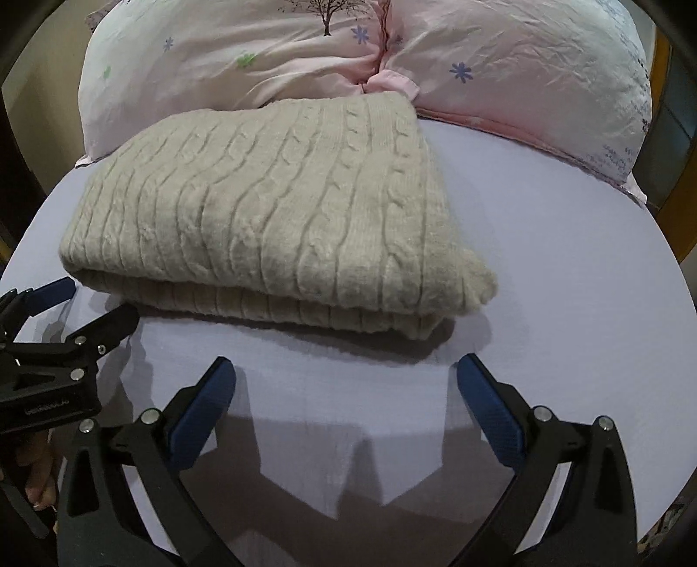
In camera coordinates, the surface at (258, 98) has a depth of twenty-three centimetres.
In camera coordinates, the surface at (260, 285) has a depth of ten centimetres.
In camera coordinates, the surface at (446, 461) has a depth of nine centimetres.
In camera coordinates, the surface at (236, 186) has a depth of ten centimetres.
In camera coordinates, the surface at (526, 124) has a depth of twenty-one centimetres.
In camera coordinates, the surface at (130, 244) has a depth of nine centimetres.
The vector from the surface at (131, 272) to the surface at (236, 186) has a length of seven centimetres.
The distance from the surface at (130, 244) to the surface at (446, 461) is seventeen centimetres.
